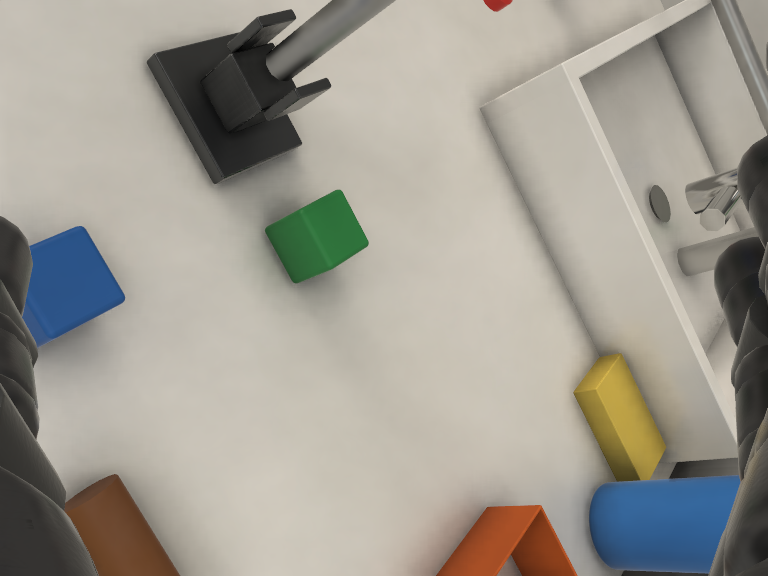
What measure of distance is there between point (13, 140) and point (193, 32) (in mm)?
176

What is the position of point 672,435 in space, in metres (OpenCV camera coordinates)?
(0.335, 0.171, 0.840)

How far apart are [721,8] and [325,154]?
81.4cm

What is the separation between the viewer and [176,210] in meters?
0.511

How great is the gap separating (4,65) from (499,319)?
19.18 inches

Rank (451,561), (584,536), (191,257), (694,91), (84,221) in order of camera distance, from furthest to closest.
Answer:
(694,91) → (584,536) → (451,561) → (191,257) → (84,221)

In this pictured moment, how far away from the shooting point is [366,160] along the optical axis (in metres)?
0.659

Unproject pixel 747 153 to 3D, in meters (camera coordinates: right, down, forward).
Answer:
(0.065, -0.024, 0.130)

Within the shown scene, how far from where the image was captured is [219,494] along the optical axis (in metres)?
0.482

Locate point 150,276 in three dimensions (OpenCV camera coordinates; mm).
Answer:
(-157, -8, 485)

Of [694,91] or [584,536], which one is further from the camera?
[694,91]

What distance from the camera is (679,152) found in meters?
1.136

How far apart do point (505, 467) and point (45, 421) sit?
423 millimetres

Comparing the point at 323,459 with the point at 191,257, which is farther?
the point at 323,459

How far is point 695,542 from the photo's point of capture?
2.208ft

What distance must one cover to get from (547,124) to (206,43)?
378mm

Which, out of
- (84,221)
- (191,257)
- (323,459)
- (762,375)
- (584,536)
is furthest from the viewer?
(584,536)

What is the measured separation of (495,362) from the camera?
2.351ft

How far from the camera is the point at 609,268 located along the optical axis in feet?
2.609

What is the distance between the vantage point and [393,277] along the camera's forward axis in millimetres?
646

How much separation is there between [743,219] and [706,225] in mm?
439

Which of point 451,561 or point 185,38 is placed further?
point 451,561

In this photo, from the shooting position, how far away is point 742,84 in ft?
3.745
